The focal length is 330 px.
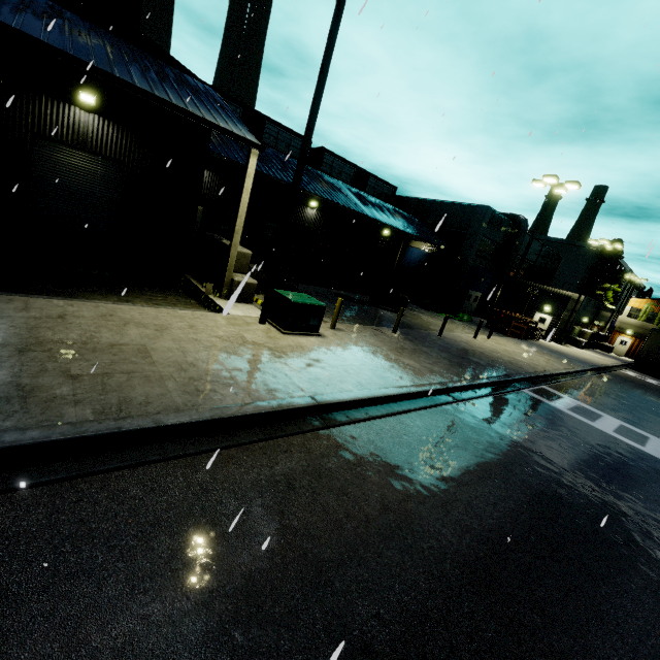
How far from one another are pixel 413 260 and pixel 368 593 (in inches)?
1372

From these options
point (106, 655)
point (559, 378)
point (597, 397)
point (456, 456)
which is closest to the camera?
point (106, 655)

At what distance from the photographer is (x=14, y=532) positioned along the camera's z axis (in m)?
3.04

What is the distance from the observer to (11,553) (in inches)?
113

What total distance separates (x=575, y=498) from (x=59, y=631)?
7939mm

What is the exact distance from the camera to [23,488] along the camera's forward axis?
11.2 feet

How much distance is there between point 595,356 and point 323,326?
31.7 meters

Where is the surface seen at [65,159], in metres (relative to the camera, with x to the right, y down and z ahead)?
(-10.58, -6.82, 13.20)

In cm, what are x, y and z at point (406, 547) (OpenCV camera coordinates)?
(97, 273, 415)

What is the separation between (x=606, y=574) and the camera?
15.4ft

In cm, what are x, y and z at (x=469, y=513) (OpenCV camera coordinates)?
(217, 284, 512)

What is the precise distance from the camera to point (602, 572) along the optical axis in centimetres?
471

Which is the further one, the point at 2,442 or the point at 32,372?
the point at 32,372

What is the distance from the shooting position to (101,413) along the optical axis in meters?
4.48

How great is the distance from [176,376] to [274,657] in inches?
172

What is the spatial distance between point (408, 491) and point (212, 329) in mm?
6150

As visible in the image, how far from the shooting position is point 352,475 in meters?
5.15

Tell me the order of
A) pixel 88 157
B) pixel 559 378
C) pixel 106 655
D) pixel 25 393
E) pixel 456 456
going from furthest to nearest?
pixel 559 378
pixel 88 157
pixel 456 456
pixel 25 393
pixel 106 655

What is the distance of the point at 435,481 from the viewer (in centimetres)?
565

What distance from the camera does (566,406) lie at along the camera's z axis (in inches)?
492

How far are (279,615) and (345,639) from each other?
63 cm

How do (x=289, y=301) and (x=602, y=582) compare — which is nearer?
(x=602, y=582)

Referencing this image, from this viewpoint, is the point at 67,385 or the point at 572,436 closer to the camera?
the point at 67,385
